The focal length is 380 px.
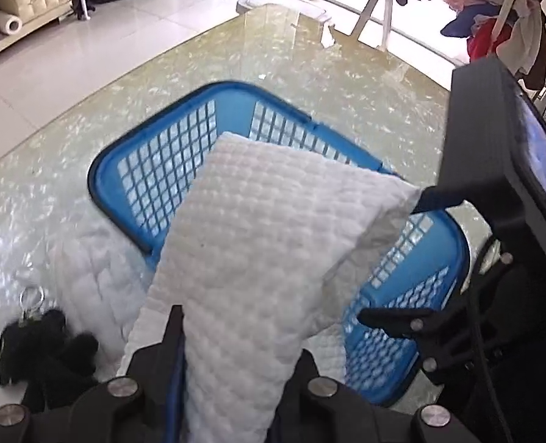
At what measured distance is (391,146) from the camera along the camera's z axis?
499mm

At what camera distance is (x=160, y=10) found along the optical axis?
1.461 metres

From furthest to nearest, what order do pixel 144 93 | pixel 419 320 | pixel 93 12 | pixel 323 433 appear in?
pixel 93 12 > pixel 144 93 > pixel 419 320 > pixel 323 433

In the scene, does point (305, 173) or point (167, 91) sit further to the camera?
point (167, 91)

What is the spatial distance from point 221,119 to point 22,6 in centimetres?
146.1

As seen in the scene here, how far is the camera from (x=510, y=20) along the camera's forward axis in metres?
0.631

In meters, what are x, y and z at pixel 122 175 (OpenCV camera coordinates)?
(-0.112, -0.035, 0.264)

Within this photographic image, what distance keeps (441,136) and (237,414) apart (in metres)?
0.564

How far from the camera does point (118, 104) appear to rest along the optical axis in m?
0.471

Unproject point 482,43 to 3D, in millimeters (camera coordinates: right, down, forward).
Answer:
(526, -422, 734)

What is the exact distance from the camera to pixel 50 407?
22.4 cm

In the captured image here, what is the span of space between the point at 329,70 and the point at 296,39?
10.5 cm

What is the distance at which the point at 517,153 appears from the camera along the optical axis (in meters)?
0.108

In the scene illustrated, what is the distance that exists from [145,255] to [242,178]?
5.54 inches

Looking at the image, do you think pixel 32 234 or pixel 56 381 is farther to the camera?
pixel 32 234

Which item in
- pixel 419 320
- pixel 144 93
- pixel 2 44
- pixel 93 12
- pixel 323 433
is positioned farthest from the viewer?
pixel 93 12

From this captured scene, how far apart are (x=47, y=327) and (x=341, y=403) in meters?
0.274

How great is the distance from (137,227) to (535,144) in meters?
0.223

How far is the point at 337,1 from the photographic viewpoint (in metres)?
1.702

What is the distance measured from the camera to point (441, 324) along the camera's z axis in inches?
6.84

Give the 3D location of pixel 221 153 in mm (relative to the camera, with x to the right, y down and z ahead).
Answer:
(-17, -23, 122)

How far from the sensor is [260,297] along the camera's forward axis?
8.4 centimetres

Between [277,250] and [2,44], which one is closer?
[277,250]
